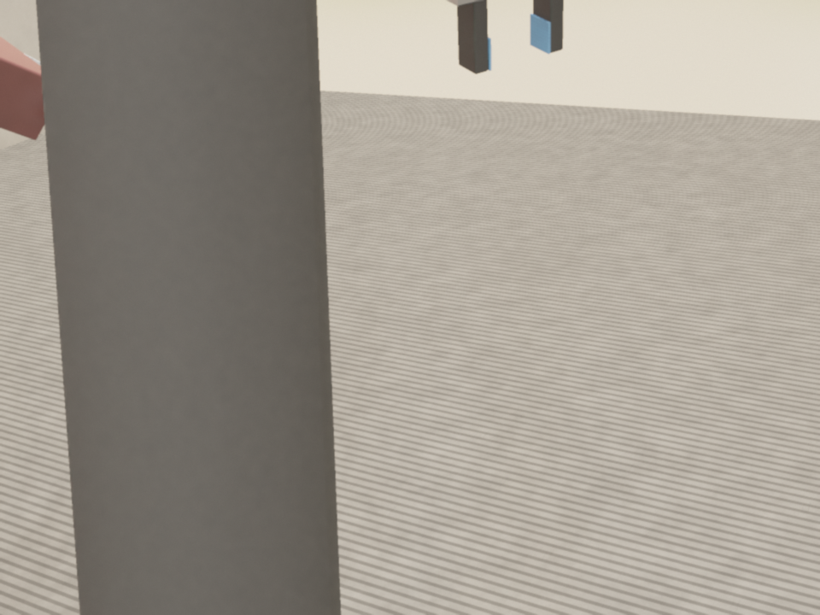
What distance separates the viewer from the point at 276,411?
10.62 inches

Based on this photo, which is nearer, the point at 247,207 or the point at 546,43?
the point at 247,207

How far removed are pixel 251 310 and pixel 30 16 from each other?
17.752ft

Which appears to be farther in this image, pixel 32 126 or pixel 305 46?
pixel 32 126

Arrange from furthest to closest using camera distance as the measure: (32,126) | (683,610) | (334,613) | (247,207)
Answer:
1. (683,610)
2. (32,126)
3. (334,613)
4. (247,207)

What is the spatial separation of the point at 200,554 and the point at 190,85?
0.309 feet

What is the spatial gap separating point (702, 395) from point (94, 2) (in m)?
2.496

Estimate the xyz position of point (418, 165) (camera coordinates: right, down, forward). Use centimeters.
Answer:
(3.0, -48.3, 446.9)

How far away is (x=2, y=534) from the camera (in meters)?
2.385

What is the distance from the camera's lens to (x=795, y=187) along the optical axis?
3.867 meters

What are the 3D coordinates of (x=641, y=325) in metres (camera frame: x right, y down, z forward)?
(0.532, 0.040, 3.016)

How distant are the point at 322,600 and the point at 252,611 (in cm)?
1.9

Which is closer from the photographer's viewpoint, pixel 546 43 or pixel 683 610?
pixel 546 43

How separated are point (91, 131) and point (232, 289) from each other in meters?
0.041

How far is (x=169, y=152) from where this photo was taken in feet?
0.836

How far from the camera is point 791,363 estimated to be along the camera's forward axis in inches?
108.46

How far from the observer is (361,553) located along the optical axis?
87.28 inches

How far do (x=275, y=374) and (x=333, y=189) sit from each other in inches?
159.34

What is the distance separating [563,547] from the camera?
2178 mm

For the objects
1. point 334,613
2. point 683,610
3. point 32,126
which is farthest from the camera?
point 683,610

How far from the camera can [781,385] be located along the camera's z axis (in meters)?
2.662

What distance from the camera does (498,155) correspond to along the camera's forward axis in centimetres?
450.0

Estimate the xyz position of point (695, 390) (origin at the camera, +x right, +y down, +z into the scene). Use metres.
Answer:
(0.581, 0.169, 2.676)
